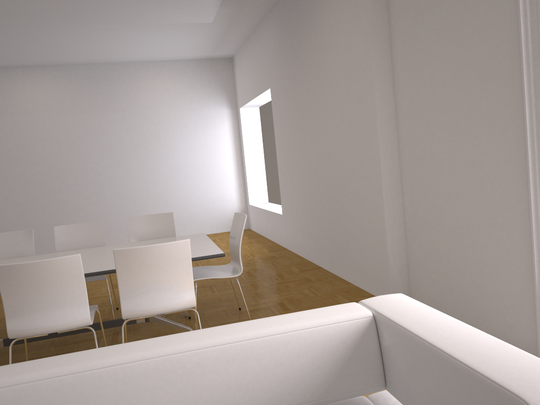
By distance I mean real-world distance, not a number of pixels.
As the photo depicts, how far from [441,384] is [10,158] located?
29.5ft

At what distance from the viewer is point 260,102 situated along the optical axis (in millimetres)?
8619

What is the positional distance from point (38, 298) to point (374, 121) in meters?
2.91

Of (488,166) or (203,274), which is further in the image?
(203,274)

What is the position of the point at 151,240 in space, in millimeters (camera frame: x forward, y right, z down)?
(4496, -1138, 457)

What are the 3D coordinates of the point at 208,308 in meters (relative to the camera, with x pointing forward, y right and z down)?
(4.54, -0.60, 1.13)

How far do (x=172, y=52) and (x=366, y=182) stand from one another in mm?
5563

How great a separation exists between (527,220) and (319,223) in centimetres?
305

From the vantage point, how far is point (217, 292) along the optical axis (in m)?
5.10

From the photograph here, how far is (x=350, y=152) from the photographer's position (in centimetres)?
459

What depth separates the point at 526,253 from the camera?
2.81 m

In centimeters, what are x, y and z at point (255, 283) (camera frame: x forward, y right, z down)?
(531, -16, 103)

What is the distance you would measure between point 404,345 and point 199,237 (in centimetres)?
318

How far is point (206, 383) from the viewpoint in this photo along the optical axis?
1370 mm

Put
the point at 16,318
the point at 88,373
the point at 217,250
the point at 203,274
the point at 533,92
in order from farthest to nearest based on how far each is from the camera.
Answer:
the point at 203,274 > the point at 217,250 > the point at 16,318 > the point at 533,92 > the point at 88,373

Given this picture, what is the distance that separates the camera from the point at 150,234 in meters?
4.87

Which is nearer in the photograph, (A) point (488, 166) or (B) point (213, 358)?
(B) point (213, 358)

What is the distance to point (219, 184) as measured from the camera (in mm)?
9489

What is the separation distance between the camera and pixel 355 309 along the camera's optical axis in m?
1.56

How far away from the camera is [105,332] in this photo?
415cm

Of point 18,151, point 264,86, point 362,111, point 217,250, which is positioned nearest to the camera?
point 217,250

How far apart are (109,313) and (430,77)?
3.70 m

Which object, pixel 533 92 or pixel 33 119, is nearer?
pixel 533 92
